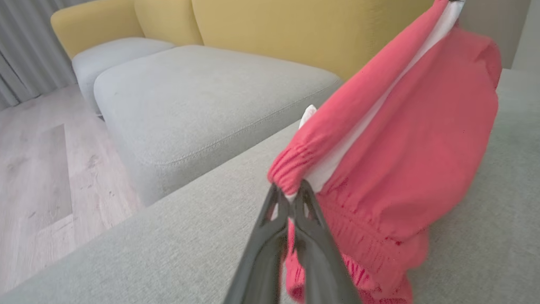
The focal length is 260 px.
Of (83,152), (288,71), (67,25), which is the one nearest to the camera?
(288,71)

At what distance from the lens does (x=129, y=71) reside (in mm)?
1075

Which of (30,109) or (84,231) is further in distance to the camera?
(30,109)

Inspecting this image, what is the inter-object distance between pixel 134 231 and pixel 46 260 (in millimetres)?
780

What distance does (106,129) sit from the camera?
1.600 metres

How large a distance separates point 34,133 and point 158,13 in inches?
46.43

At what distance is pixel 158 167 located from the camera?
1.677 ft

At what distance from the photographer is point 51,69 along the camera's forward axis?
2.766 meters

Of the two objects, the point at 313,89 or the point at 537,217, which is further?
the point at 313,89

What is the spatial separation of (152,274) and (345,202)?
8.00 inches

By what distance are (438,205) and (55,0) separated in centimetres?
361.9

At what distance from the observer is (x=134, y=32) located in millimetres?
2322

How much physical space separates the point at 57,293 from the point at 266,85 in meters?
0.550

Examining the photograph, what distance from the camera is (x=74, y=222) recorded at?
0.947 meters

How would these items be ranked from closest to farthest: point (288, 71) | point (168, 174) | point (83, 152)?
1. point (168, 174)
2. point (288, 71)
3. point (83, 152)

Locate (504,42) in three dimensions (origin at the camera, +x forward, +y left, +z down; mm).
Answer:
(689, -676, -320)

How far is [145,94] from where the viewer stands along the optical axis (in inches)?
30.61

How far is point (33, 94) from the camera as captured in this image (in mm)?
2745

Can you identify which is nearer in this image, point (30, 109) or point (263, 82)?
point (263, 82)

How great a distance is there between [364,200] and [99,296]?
9.99 inches

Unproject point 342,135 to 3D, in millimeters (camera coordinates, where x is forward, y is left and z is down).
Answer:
(131, -38, -9)

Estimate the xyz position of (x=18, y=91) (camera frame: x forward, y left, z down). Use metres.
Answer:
(2.669, 2.487, -0.601)

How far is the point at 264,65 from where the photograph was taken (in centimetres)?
80.5
